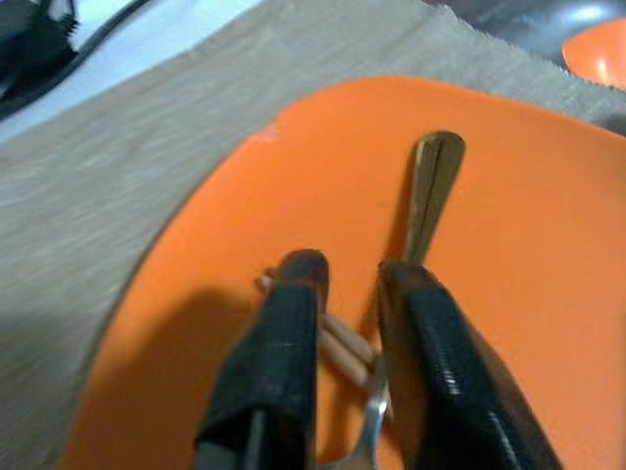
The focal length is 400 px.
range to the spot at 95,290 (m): 0.155
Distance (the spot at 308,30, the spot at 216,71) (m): 0.061
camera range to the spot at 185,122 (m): 0.207
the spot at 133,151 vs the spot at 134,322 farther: spot at 133,151
